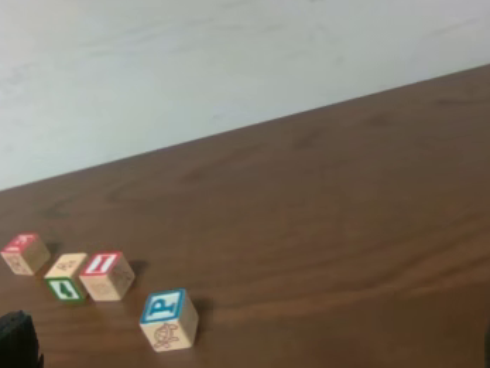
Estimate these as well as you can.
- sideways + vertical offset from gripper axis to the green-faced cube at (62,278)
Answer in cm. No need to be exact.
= 17 left / 17 down
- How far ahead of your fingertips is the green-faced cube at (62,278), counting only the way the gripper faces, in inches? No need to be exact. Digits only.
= 10
